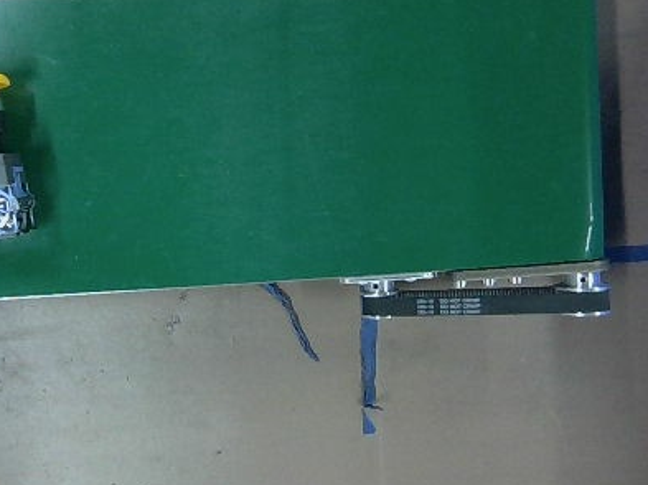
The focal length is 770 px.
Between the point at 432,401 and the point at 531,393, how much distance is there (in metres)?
0.060

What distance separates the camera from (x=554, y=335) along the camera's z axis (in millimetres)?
473

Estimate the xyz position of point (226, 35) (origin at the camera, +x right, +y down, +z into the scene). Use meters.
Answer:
(-0.048, -0.102, 0.379)

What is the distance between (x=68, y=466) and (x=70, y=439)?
0.017 metres

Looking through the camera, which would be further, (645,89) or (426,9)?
(645,89)

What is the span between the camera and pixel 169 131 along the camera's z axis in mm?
381

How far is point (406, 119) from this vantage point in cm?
38.7

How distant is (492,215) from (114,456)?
0.875ft

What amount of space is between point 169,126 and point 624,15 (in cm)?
27.3

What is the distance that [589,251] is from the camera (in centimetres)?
39.5

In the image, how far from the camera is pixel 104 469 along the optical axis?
0.463 m

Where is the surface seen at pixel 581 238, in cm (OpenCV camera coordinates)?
(12.8, -0.2, 39.5)

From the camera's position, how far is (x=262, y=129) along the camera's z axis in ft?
1.258

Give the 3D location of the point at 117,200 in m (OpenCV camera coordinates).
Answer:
(-0.104, -0.021, 0.382)

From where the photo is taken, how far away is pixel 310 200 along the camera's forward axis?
38.7cm

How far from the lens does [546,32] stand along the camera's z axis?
0.389m

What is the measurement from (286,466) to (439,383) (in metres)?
0.106

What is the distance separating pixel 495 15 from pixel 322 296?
0.183 m

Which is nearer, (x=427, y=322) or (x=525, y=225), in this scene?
(x=525, y=225)

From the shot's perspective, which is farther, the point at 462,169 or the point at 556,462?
the point at 556,462

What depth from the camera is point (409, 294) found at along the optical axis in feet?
1.339
